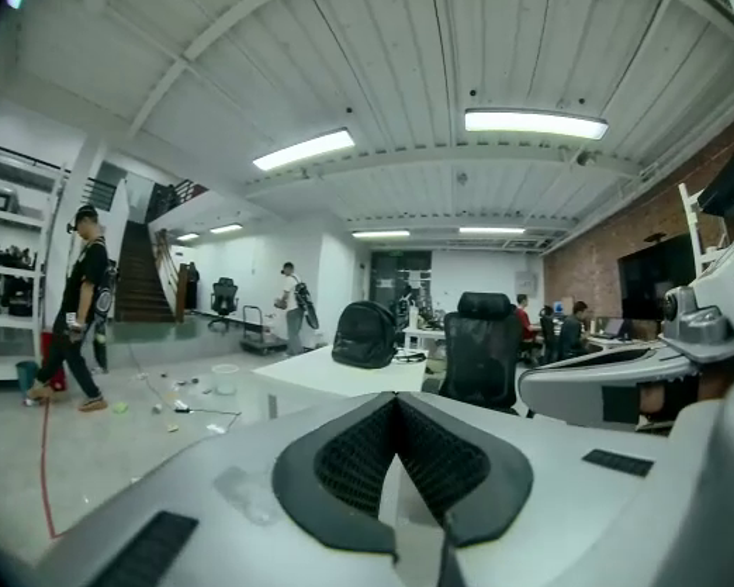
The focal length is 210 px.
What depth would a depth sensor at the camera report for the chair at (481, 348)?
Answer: 118 centimetres
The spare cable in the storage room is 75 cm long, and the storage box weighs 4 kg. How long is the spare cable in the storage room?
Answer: The spare cable is 75 cm long.
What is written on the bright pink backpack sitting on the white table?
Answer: The backpack is black, not pink
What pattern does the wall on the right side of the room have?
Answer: It has a brick pattern.
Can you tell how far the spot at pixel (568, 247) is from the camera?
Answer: 318 centimetres
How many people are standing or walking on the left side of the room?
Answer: Two people
